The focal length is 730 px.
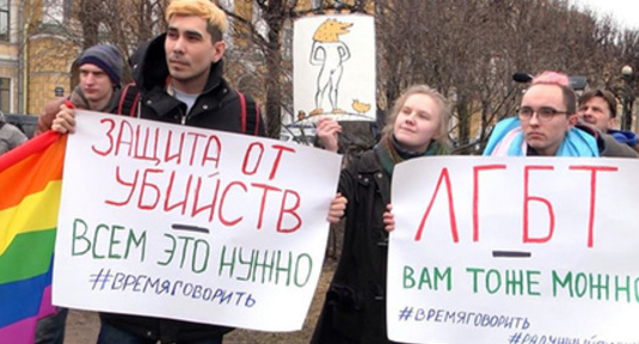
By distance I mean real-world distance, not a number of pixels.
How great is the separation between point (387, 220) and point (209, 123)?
2.73 feet

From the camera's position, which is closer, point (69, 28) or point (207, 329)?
point (207, 329)

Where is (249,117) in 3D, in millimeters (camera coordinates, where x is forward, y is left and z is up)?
(3016, 292, 225)

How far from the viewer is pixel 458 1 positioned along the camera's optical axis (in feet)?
31.7

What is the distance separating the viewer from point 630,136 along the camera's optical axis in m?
5.18

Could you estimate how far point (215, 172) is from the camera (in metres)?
2.97

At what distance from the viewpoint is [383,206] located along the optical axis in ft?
10.3

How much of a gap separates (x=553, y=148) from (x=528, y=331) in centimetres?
74

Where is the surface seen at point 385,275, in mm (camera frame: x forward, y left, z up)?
(3109, -280, -441)

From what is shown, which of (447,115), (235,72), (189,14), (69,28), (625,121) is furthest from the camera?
(625,121)

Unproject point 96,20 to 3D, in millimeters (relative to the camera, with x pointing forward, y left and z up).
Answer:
(11645, 3590, 2428)

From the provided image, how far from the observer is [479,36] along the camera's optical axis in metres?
9.36

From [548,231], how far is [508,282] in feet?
0.85

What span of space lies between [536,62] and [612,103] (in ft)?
17.6

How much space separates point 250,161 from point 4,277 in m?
1.10

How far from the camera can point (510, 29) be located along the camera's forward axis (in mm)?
10597

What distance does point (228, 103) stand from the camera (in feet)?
9.73

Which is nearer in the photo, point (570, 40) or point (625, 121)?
point (570, 40)

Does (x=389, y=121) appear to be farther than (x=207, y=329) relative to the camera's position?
Yes

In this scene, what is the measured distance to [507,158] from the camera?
295 centimetres

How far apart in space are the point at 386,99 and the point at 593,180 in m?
6.26

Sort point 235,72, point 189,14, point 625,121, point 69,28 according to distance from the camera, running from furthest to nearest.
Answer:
point 625,121 → point 69,28 → point 235,72 → point 189,14

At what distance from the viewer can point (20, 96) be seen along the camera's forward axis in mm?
39663
